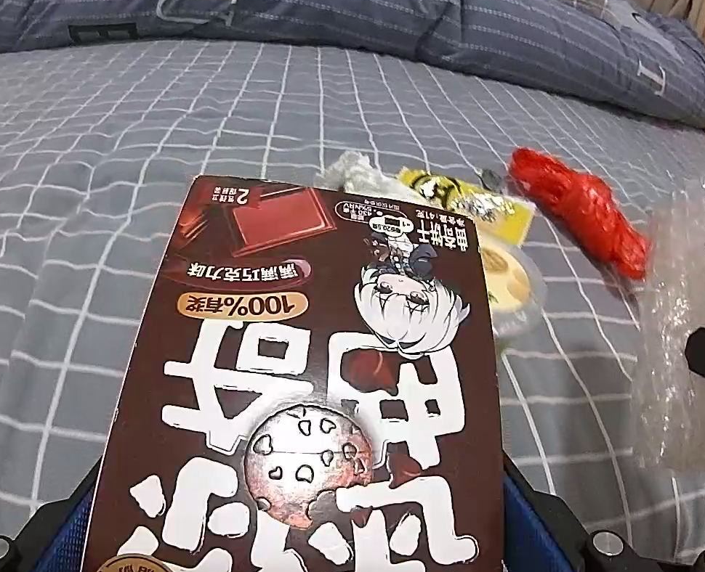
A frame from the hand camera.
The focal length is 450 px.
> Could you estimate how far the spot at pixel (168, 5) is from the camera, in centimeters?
Estimated at 65.9 centimeters.
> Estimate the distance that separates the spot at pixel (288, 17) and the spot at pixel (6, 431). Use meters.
Looks like 0.784 meters.
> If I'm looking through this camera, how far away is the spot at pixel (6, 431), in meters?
About 0.120 meters from the camera.
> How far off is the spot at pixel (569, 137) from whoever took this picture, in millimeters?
About 480 millimeters.
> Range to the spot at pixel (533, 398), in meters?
Roughly 0.172 meters from the viewpoint.
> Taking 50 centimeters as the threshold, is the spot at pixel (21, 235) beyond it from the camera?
no
